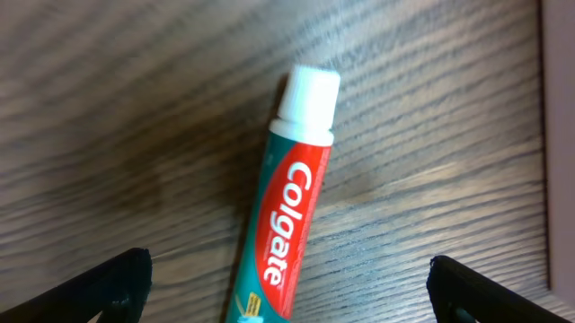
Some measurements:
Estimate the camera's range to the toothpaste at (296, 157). 9.3 centimetres
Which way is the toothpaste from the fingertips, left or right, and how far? 0.3 centimetres right
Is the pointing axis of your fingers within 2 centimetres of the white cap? No
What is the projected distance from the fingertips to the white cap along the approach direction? 2.3 centimetres
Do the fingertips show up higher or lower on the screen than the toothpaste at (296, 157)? Lower
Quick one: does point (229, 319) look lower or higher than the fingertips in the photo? Lower
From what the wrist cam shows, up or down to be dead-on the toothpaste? Up
